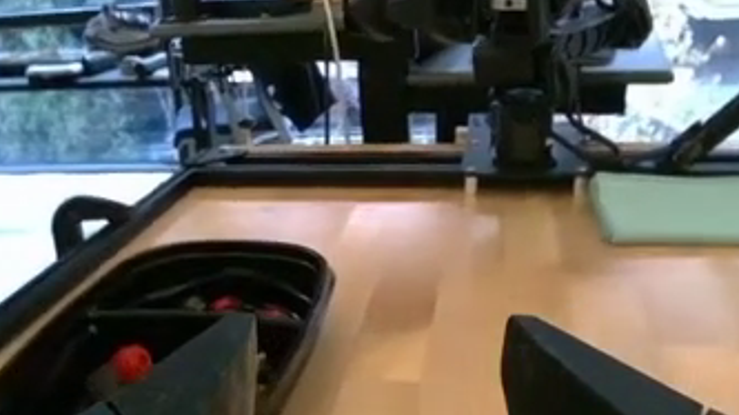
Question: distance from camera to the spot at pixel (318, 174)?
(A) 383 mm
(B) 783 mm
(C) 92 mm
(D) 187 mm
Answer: B

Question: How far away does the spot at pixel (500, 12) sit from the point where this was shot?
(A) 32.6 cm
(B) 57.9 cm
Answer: B

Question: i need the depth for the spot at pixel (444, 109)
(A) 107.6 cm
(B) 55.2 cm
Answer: A

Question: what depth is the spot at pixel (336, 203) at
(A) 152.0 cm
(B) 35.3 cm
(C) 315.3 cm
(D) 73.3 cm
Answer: D

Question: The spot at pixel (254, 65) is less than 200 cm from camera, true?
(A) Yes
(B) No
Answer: A

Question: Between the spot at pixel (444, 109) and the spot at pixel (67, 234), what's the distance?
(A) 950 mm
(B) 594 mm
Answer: B

